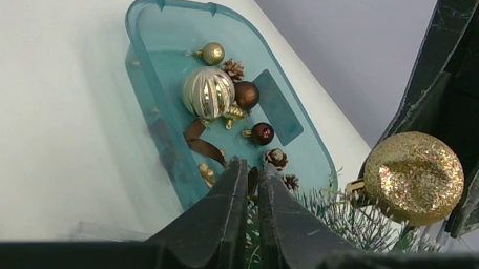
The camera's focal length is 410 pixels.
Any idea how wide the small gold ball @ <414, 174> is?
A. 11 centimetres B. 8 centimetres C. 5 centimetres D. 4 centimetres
D
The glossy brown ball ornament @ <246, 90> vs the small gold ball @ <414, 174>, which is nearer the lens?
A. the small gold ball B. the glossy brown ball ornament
A
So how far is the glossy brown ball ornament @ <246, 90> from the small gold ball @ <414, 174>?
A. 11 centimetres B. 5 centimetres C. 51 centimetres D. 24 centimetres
C
